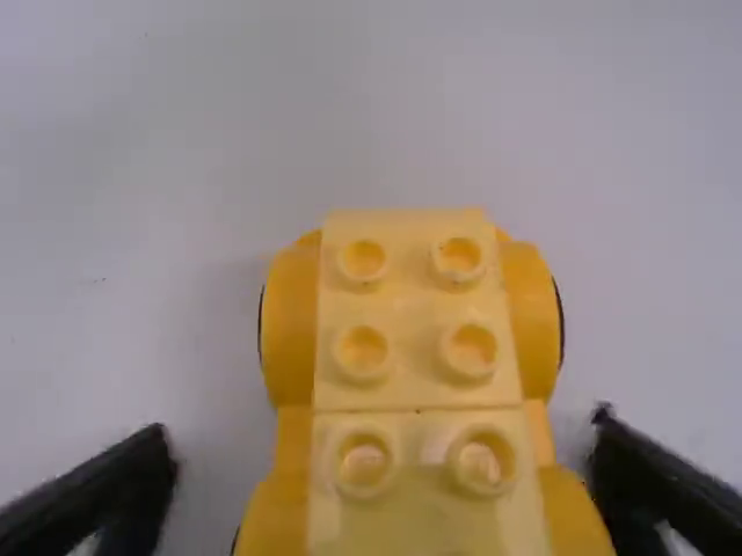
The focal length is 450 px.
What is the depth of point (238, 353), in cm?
11.4
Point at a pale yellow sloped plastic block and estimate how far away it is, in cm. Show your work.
Position in the image: (415, 336)
Edges: (318, 311), (507, 308)
Size in the image = √((507 − 318)² + (311 − 308)²) = 189 px
True size ≈ 3.0 cm
Depth = focal length × true size ÷ size in the image = 450 × 3.0 ÷ 189 = 7.1 cm
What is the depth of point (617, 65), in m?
0.170
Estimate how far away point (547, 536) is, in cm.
5.8
